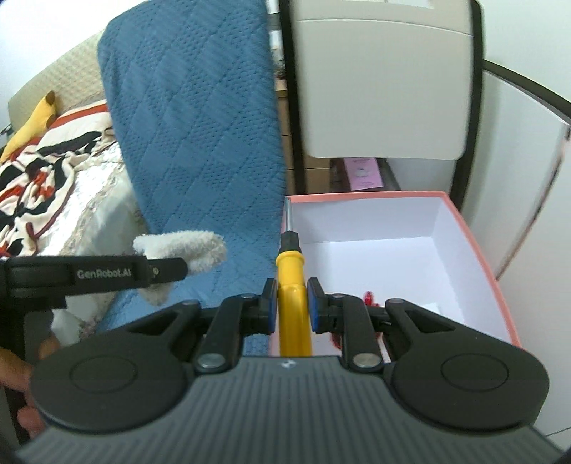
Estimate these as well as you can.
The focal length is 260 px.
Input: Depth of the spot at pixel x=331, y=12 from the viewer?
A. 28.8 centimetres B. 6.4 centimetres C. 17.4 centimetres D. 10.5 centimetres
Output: A
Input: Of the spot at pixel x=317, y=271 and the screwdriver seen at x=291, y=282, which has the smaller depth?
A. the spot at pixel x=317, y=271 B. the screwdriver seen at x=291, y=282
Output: B
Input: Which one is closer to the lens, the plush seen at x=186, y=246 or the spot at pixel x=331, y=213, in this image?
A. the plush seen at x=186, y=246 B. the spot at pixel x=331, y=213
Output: A
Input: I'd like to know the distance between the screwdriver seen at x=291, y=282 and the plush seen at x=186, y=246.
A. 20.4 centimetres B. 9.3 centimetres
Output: B
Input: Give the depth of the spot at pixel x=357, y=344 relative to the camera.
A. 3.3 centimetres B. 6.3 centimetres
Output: B
